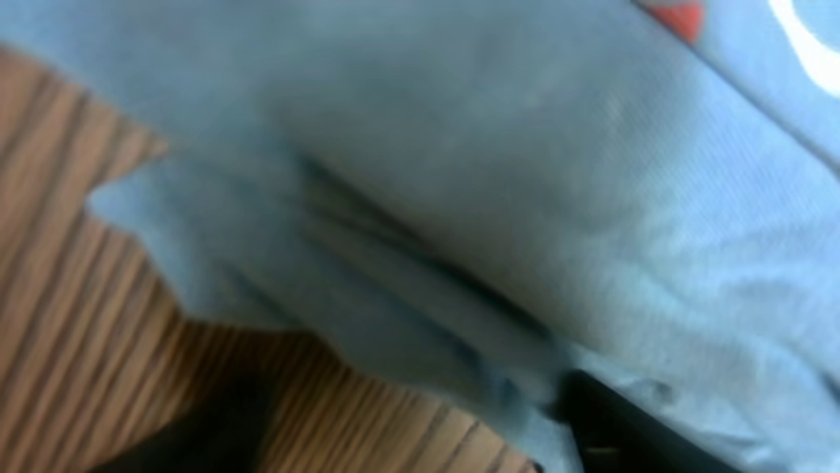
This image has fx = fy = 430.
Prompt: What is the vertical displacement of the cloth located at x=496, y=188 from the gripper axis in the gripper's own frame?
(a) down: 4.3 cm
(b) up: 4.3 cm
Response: b

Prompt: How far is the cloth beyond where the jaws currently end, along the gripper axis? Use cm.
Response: 1.3 cm

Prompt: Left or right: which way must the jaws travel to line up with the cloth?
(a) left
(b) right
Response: b

